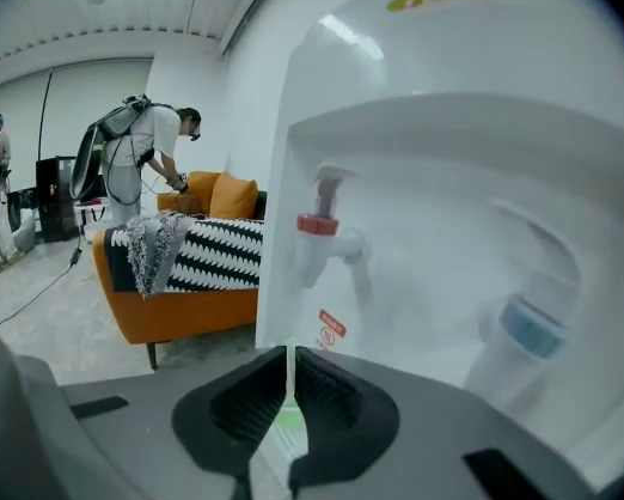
The spot at pixel [384, 117] is how far from the camera?

about 8.5 cm

whats closer to the camera the spot at pixel [405, 225] or the spot at pixel [310, 328]

the spot at pixel [405, 225]

how far away is the spot at pixel [221, 316] from the camera in this shot

about 57.8 cm

Range to the spot at pixel [441, 121]?

about 6.6 cm

So how far away from us is the spot at pixel [246, 230] in this picture?

about 52.5 cm

Estimate the camera's range to the spot at pixel [291, 287].

about 18.5 cm

